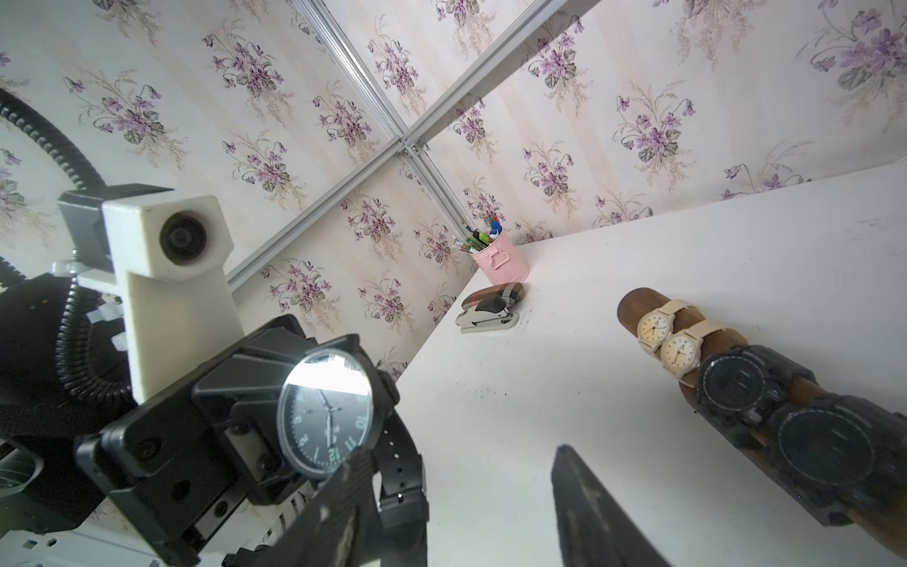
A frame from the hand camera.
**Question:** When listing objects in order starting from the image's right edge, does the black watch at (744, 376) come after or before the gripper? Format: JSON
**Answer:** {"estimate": "before"}

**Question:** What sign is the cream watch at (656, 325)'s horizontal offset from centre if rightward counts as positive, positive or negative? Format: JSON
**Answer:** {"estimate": "positive"}

